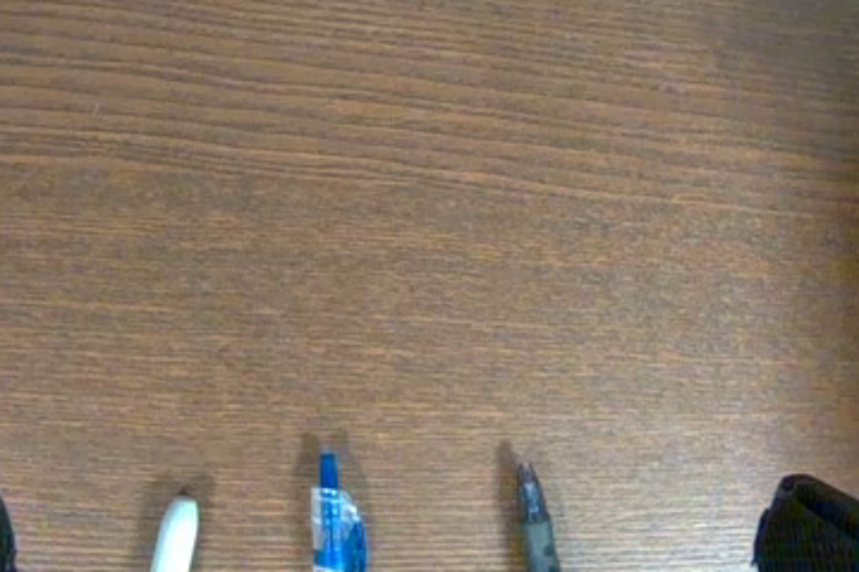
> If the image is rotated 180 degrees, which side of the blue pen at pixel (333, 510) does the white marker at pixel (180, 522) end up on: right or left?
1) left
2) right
2
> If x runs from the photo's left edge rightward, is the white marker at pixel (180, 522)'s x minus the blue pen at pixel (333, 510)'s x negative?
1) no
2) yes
2
